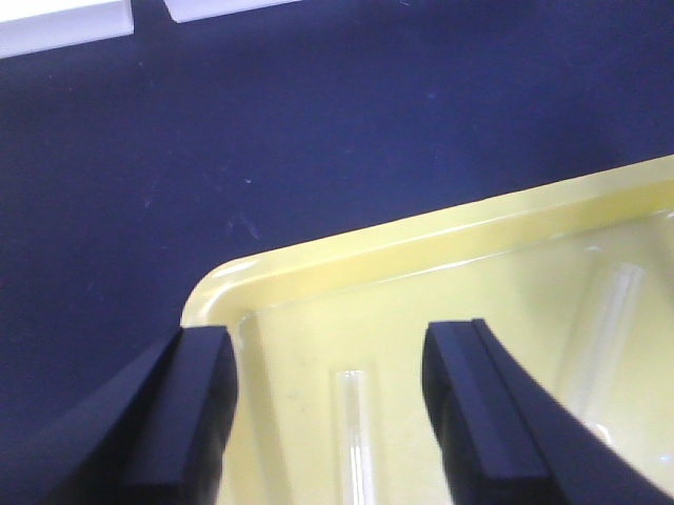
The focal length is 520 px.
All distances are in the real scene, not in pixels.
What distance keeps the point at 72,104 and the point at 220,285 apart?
180 mm

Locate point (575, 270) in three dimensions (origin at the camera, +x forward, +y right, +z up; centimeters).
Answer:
(30.2, 14.5, -2.3)

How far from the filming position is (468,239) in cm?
29.0

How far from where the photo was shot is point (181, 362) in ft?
0.319

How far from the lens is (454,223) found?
281 mm

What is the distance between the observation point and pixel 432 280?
30.1cm

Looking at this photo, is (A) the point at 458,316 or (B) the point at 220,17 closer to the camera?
(A) the point at 458,316

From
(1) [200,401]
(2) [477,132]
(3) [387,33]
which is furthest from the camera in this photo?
(3) [387,33]

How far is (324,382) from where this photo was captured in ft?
0.927

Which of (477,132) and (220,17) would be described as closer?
(477,132)

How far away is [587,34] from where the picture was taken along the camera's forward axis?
0.367m

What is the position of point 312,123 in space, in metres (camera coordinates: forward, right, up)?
(0.343, -0.008, 0.071)

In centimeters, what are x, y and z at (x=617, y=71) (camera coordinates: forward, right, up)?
(35.4, 19.9, 10.9)

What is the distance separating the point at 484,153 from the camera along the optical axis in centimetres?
33.1

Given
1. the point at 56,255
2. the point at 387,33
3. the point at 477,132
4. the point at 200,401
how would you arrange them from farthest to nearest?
the point at 387,33 > the point at 477,132 > the point at 56,255 > the point at 200,401

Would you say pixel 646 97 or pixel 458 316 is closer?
pixel 458 316

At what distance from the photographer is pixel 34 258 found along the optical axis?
31.1cm

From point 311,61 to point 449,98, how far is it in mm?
98

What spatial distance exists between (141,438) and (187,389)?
0.012 meters

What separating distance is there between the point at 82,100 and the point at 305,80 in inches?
5.95

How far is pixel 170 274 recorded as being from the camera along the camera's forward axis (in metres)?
0.306

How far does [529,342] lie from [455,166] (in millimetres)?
114

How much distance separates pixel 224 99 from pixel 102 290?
0.147m
